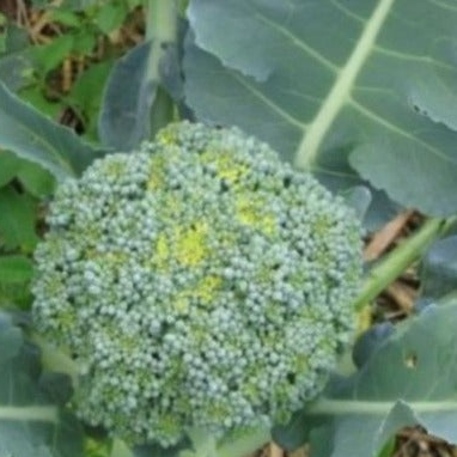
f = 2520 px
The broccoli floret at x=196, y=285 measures 5.7 inches across.
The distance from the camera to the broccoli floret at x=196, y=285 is 43.2 inches.
